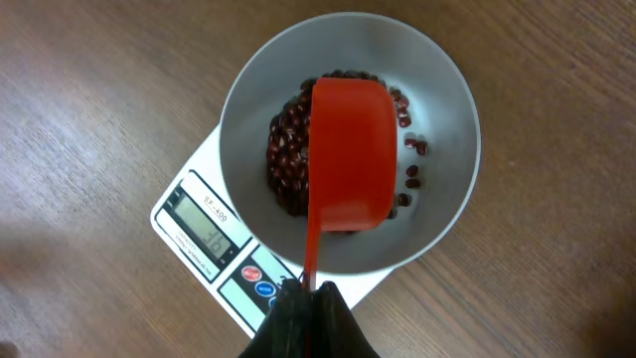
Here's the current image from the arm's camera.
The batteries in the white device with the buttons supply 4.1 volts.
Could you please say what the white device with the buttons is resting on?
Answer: A brown wooden surface
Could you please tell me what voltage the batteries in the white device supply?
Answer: 4.1 volts
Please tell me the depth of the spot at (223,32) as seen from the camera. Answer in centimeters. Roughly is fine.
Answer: It's roughly 25 cm from the lens.
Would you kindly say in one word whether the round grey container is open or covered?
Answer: Open
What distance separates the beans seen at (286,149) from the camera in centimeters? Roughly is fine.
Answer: Looks like 18 cm.
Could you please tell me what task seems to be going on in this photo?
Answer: Beans are being portioned with a scoop and weighed.
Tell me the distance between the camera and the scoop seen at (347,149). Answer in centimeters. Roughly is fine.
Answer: Maybe 10 cm.
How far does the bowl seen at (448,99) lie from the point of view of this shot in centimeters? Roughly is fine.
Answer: It's roughly 15 cm from the lens.
